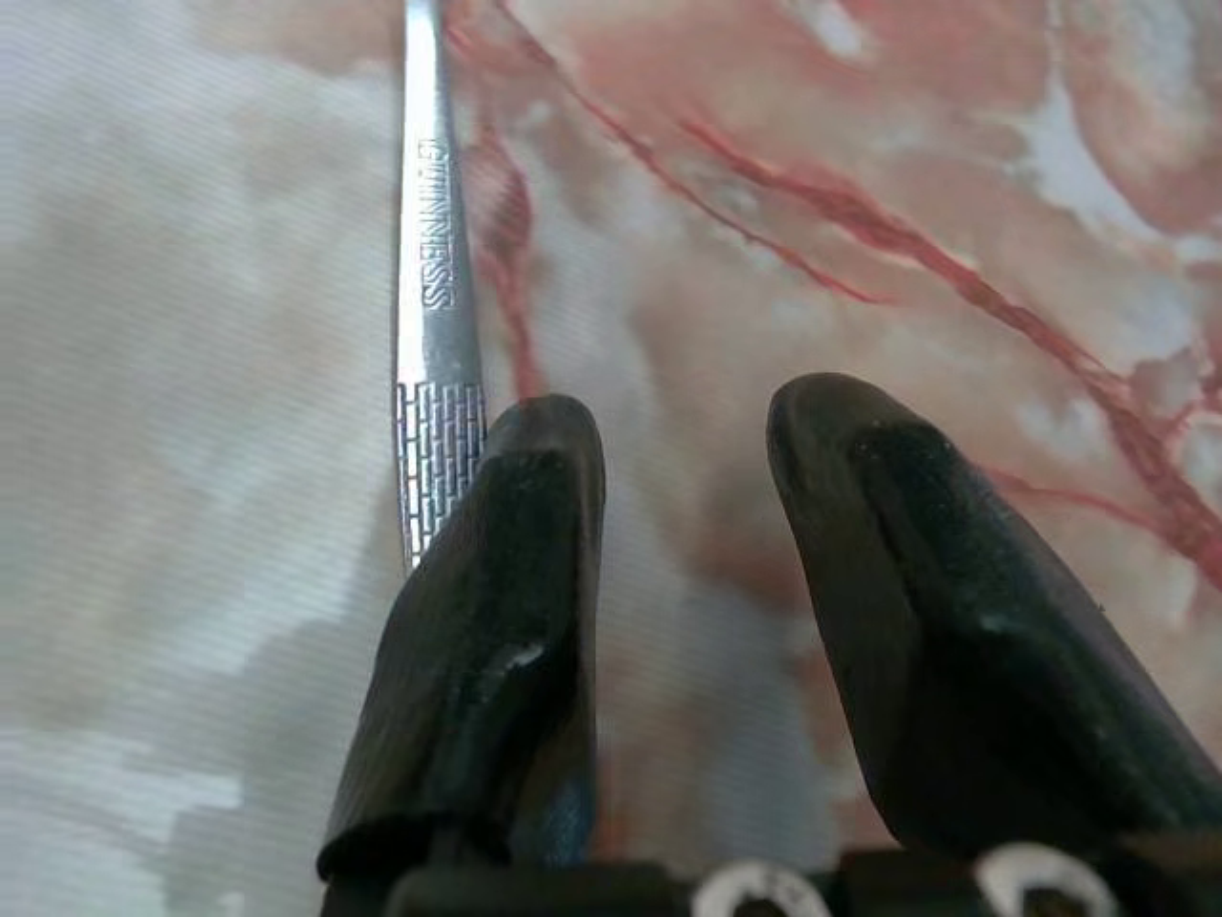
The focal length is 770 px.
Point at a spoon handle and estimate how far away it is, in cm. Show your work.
Pixel: (430, 268)
Edge pixels: (398, 283), (470, 283)
Apparent size = 470 - 398 = 72 px
True size: about 1.0 cm
Distance = focal length * true size / apparent size = 770 * 1.0 / 72 = 10.7 cm
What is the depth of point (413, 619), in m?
0.08
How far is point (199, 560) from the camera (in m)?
0.09
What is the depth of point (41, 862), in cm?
7.6
